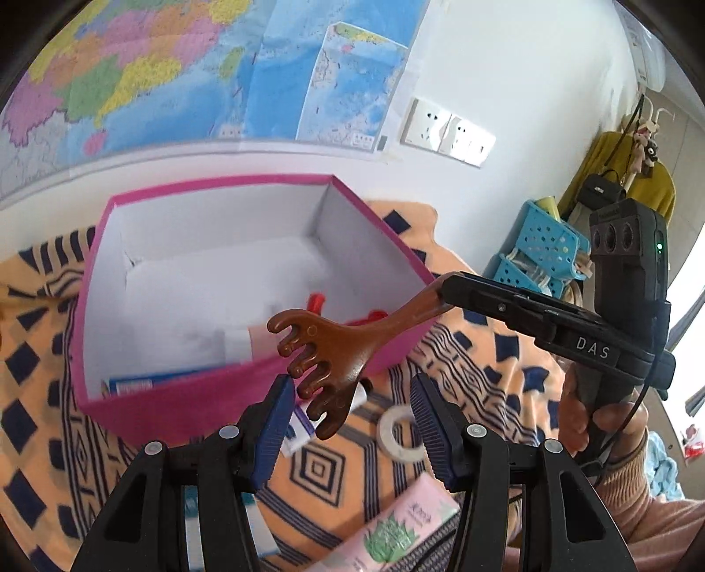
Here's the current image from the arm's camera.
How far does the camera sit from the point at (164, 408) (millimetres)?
122 millimetres
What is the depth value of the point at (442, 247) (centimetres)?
53.3 centimetres
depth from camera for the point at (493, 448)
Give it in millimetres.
63 millimetres
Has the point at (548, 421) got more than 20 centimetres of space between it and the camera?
Yes
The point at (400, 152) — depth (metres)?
0.399 metres
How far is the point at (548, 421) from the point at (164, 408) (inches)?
17.0 inches
